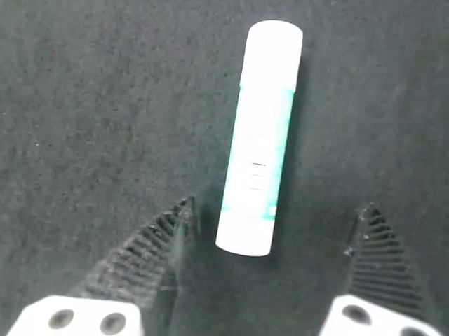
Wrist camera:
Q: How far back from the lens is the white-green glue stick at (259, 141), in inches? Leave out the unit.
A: 5.3
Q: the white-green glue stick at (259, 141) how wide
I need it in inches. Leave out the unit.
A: 0.9
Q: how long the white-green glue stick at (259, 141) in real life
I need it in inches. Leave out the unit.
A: 4.0
